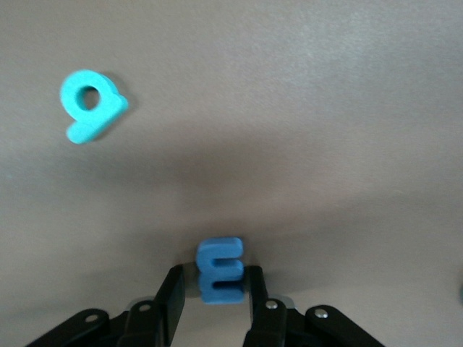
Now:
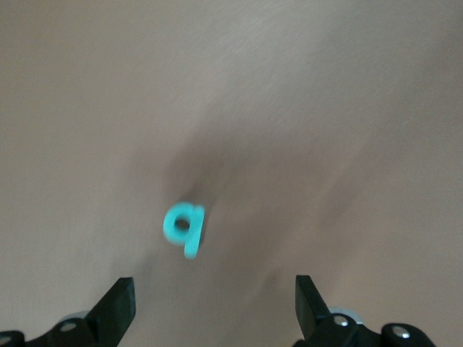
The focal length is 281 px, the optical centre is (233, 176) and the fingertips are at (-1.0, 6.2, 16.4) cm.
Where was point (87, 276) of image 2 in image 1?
out of view
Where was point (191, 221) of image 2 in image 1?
[100, 103]
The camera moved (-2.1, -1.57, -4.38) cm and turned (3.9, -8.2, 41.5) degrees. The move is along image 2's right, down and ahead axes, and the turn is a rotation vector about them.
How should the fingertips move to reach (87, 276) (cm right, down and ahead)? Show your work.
Same point in image 1: out of view, so can't triangulate
Depth ≈ 19.0 cm
Right of the camera = (x − centre x) × depth ÷ focal length = (87 − 233) × 19.0 ÷ 281 = -9.9 cm
Down from the camera = (y − centre y) × depth ÷ focal length = (276 − 176) × 19.0 ÷ 281 = 6.8 cm
From the fingertips = (right, down, depth) − fingertips = (-9.9, 6.8, 19.0) − (-1.0, 6.2, 16.4) = (-8.9, 0.6, 2.6) cm
Between the fingers? no
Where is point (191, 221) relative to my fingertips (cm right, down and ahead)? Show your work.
Same point in image 1: (100, 103)
Lens distortion: small
Corrected for the turn = (100, 103) rotated by (-3.9, 8.2, -41.5) degrees = (137, 211)
Disparity in x = 137 − 191 = -54 px
Pixels from centre = 137 − 233 = -96 px
Depth = (focal length × move right − pixels from centre × move ahead) ÷ disparity = (281 × (-2.1) − (-96) × (-4.38)) ÷ (-54) = (-590.1 − 420.48) ÷ (-54) = -1010.58 ÷ (-54) = 18.7 cm
Right of the camera = (x − centre x) × depth ÷ focal length = (191 − 233) × 18.7 ÷ 281 = -2.8 cm
Down from the camera = (y − centre y) × depth ÷ focal length = (221 − 176) × 18.7 ÷ 281 = 3.0 cm
From the fingertips = (right, down, depth) − fingertips = (-2.8, 3.0, 18.7) − (-1.0, 6.2, 16.4) = (-1.8, -3.2, 2.3) cm
Between the fingers? no
